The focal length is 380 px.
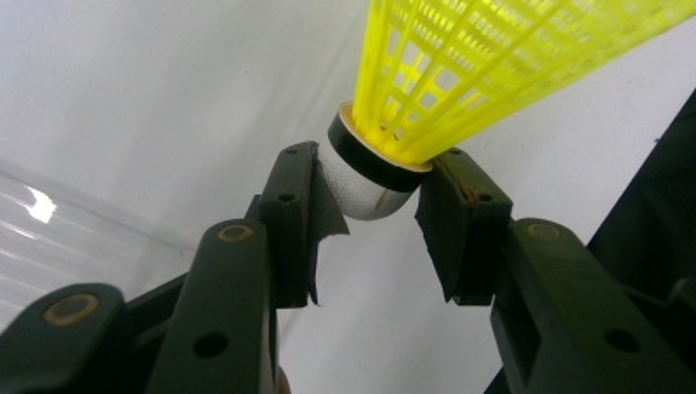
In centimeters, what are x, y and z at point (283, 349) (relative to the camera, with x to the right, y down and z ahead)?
(-2.9, 6.9, 16.8)

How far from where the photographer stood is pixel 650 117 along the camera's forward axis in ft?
0.517

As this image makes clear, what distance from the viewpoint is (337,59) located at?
13.8 cm

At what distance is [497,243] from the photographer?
0.080m

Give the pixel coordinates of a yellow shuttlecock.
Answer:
[467,68]

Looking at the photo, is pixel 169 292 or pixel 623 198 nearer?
pixel 169 292

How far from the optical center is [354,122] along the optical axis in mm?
92

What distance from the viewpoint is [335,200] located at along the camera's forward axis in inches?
3.85

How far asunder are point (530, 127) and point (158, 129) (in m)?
0.145

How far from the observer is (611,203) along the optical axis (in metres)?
0.167

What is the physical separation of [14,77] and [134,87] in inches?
1.49

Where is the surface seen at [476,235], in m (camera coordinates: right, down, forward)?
(0.027, 0.008, 0.079)

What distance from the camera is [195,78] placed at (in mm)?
134

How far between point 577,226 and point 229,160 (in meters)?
0.154

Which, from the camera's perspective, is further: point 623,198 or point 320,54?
point 623,198

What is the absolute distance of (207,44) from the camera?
0.132 m

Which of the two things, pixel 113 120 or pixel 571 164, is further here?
pixel 571 164

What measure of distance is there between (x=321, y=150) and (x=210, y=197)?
6.7cm
